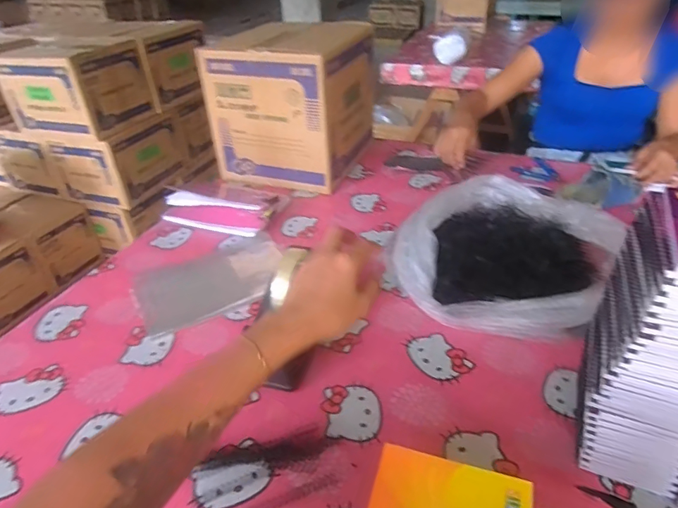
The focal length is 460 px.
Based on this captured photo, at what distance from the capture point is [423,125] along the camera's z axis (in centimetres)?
230.2

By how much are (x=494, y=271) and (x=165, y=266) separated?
562mm

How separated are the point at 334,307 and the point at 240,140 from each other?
0.73 metres

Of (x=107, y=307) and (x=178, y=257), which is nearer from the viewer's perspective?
(x=107, y=307)

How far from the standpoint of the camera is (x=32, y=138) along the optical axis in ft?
6.56

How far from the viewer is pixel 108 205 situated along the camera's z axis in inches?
85.04

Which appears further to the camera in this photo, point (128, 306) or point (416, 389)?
point (128, 306)

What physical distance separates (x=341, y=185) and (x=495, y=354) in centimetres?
57.3

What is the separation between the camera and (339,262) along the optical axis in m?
0.46

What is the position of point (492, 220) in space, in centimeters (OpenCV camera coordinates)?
(25.2, -5.5, 75.3)

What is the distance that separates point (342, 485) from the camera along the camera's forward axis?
1.614 feet

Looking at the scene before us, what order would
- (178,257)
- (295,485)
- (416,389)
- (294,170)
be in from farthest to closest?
(294,170) → (178,257) → (416,389) → (295,485)

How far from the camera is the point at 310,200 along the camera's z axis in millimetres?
1019

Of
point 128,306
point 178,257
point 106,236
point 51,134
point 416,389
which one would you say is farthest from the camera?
point 106,236

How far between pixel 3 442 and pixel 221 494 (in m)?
0.29

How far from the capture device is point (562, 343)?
0.64 m

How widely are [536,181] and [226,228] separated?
2.359 ft

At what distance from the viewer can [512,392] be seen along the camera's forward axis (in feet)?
1.92

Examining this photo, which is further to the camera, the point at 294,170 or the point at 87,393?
the point at 294,170

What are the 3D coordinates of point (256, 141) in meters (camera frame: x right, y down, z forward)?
(-0.187, -0.257, 1.047)

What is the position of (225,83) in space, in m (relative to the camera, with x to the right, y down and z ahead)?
(-0.247, -0.374, 1.008)

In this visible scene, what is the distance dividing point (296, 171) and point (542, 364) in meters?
0.69

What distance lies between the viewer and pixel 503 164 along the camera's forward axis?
1127 millimetres
